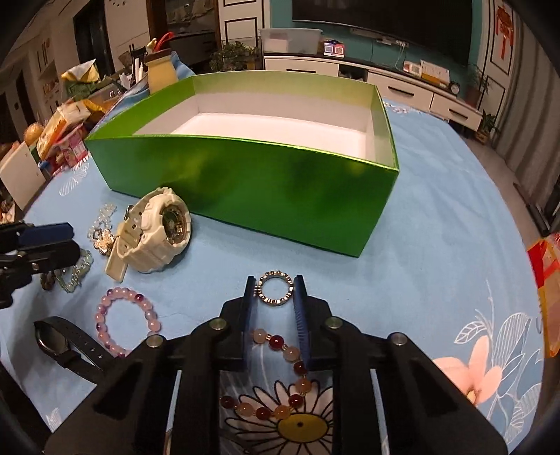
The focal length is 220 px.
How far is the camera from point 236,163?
0.112 meters

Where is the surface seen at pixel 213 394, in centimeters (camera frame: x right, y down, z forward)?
(-1.8, 4.7, 4.6)

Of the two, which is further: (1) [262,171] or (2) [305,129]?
(2) [305,129]

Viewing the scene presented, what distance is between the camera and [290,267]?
0.457ft

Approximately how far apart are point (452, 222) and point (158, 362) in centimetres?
24.3

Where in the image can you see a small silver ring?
[275,288]

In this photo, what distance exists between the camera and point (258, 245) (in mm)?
151

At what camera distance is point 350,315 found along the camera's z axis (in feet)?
0.384

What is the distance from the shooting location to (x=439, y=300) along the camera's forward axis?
115 mm

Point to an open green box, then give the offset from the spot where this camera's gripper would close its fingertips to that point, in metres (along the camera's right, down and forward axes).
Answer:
[245,182], offset (-0.019, -0.063, -0.008)

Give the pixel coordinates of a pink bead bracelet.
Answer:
(123, 315)

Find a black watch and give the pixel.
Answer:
(63, 343)

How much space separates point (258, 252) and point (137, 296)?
0.092 meters

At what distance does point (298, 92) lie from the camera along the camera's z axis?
9.65 inches

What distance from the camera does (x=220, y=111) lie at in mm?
302

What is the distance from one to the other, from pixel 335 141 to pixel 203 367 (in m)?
0.252

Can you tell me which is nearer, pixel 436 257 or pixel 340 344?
pixel 340 344

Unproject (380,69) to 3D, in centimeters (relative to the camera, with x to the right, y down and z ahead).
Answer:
(81.7, -124.8, 120.2)

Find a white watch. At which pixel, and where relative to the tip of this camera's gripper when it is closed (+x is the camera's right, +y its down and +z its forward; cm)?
[158,231], offset (-7.4, -3.4, -1.1)

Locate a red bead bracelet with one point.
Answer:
(280,378)

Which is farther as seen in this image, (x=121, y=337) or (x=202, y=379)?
(x=121, y=337)

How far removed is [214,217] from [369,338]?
134 mm

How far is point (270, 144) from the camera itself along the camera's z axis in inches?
3.80
